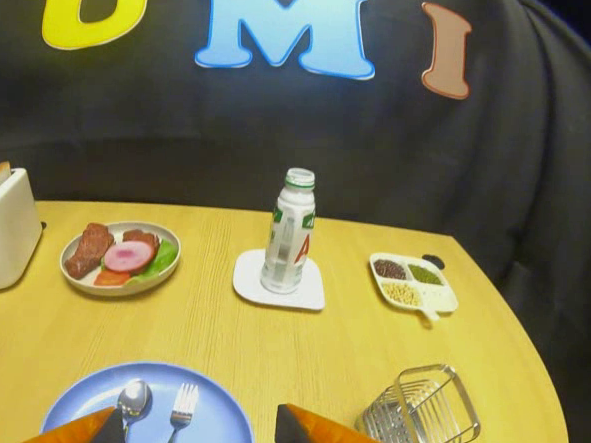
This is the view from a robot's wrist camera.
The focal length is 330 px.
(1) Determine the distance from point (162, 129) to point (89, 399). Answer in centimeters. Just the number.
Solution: 61.3
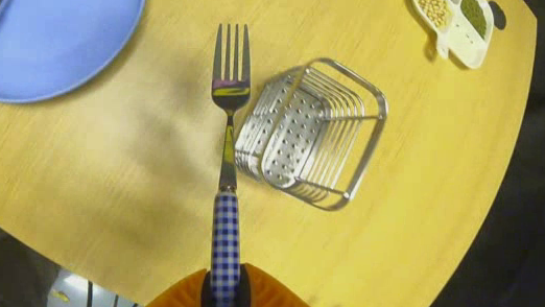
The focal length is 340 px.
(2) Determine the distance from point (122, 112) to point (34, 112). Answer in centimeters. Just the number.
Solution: 8.1
